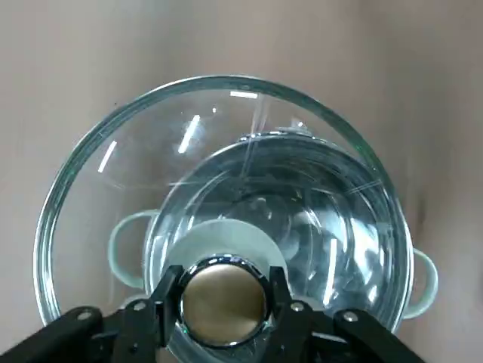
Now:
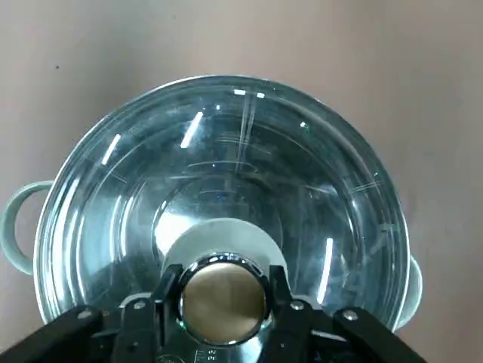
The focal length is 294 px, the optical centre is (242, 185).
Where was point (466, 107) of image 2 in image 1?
[467, 121]
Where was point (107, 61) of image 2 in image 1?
hidden
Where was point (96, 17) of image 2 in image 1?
[145, 57]
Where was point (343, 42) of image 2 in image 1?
[359, 69]
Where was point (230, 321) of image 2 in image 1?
moved
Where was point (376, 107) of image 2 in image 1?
[390, 125]
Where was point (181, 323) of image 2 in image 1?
moved
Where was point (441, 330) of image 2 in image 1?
[447, 312]
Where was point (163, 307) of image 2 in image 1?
on the gripper
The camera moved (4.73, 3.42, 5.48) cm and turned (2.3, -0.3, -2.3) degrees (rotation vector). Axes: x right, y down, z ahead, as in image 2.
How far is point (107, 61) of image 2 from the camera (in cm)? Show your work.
In image 1: hidden, so can't triangulate
Estimated depth ~ 32.3 cm
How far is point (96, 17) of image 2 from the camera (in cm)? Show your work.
In image 1: (145, 57)
Lens distortion: small
Without the rotation = (145, 57) rotated by (-2.3, 0.3, 2.3) degrees = (153, 67)
Parallax in x = 153 - 96 = 57 px
Pixels from centre = 153 - 242 = -89 px
Depth = (focal length * move right - pixels from centre * move ahead) / parallax = (294 * 4.73 - (-89) * 5.48) / 57 = (1390.62 - (-487.72)) / 57 = 1878.34 / 57 = 33.0 cm
